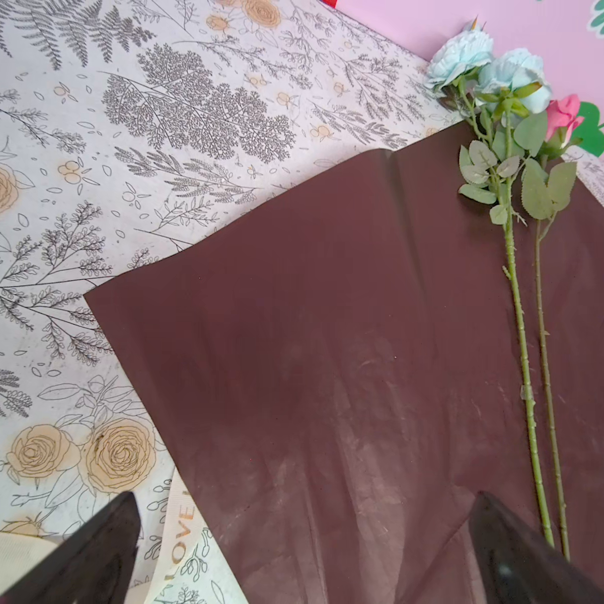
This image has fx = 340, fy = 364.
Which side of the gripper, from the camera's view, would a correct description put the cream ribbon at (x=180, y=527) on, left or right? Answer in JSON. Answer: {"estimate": "left"}
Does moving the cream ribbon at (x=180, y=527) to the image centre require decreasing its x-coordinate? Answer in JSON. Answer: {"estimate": "no"}
